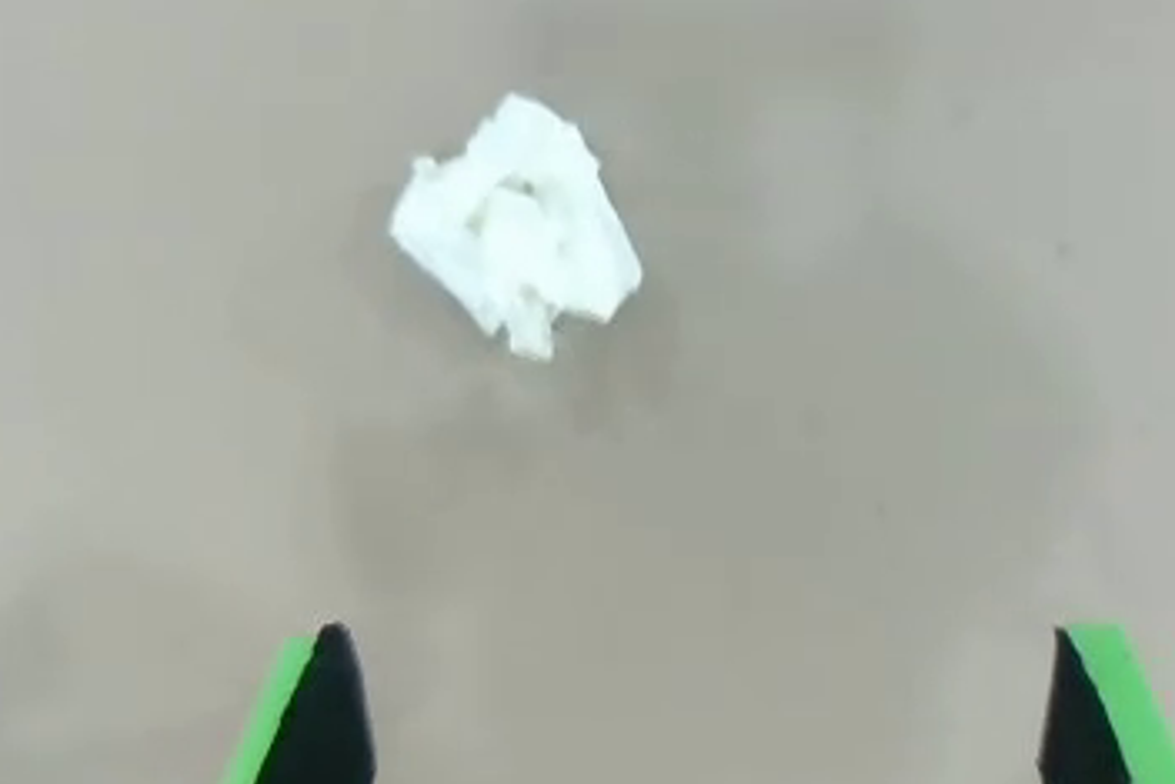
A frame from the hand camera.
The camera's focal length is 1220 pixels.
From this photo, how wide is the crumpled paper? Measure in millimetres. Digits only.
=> 39
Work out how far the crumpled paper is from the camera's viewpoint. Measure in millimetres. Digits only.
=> 245
